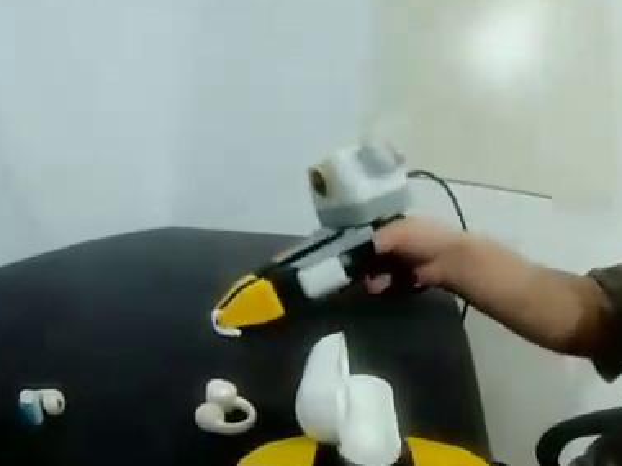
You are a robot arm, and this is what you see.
<question>From this vantage point, how far off is the spot at pixel (606, 246)? Report lengths in cm.</question>
<answer>Looking through the camera, the spot at pixel (606, 246) is about 57.8 cm away.</answer>
<question>From this vantage point, how far off is the spot at pixel (488, 51)? Report lengths in cm.</question>
<answer>Looking through the camera, the spot at pixel (488, 51) is about 63.2 cm away.</answer>
<question>From this vantage point, how far off is the spot at pixel (164, 365)? Report lengths in cm.</question>
<answer>Looking through the camera, the spot at pixel (164, 365) is about 19.7 cm away.</answer>
